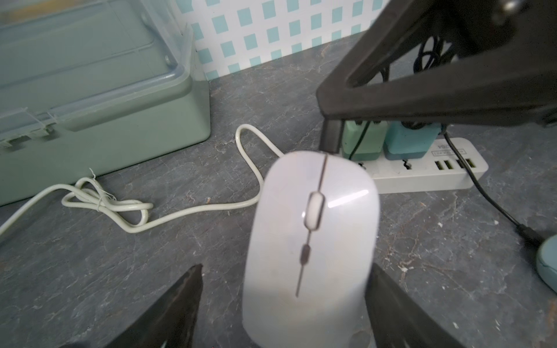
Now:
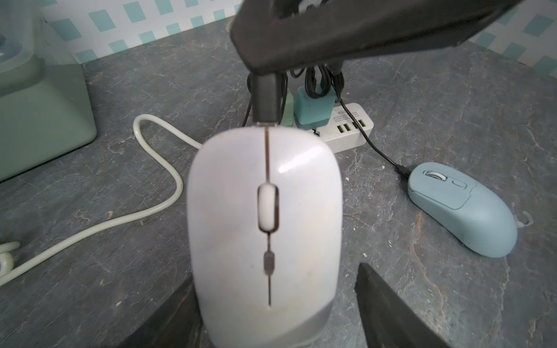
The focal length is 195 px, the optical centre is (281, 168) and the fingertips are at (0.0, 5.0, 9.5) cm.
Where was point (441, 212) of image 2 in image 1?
out of view
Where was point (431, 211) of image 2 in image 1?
out of view
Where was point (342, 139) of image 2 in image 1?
[439, 177]
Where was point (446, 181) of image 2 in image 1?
out of view
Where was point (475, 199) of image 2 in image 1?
out of view
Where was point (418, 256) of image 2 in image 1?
out of view
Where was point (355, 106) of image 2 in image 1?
[463, 142]
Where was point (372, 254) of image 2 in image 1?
[466, 328]
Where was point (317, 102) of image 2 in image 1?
[415, 133]
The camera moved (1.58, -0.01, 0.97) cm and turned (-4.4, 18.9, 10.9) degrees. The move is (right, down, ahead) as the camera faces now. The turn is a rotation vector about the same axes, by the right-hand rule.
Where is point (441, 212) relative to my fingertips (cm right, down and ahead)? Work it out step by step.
In image 1: out of view, so can't triangulate
Estimated depth ≈ 20.4 cm
Right of the camera ≈ 16.8 cm
Down from the camera ≈ 4.4 cm
Offset = (right, down, depth) − fingertips = (16.8, 4.4, 20.4) − (0.0, 5.0, 9.5) = (16.8, -0.6, 10.9) cm
Would the fingertips close on that exact spot? no
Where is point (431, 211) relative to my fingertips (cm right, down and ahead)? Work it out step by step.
In image 1: out of view, so can't triangulate
Estimated depth ≈ 21.2 cm
Right of the camera ≈ 16.4 cm
Down from the camera ≈ 4.4 cm
Offset = (right, down, depth) − fingertips = (16.4, 4.4, 21.2) − (0.0, 5.0, 9.5) = (16.4, -0.6, 11.7) cm
Would the fingertips close on that exact spot? no
